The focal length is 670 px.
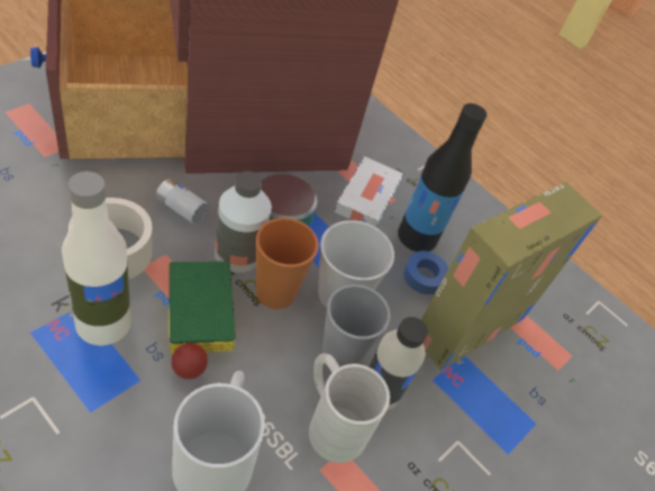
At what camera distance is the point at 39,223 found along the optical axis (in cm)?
85.2

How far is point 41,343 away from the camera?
0.752 metres

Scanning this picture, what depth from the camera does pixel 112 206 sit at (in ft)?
2.741

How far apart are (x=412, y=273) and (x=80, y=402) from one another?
42.9 centimetres

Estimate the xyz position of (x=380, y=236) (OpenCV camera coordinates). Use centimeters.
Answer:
(6.5, -1.1, 82.4)

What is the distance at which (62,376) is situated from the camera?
73.3 cm

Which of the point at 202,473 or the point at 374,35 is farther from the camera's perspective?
the point at 374,35

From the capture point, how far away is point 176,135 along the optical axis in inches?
36.10

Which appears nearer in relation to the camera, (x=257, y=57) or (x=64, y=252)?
(x=64, y=252)

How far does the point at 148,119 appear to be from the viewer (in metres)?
0.886

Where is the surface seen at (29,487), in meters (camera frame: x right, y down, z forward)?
(-0.286, 0.232, 0.658)

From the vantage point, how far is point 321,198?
3.179 feet

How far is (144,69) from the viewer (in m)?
1.047

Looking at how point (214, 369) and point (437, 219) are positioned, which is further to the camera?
point (437, 219)

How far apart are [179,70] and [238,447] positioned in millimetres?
613

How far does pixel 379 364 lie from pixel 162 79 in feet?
1.918

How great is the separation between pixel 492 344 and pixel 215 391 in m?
0.388

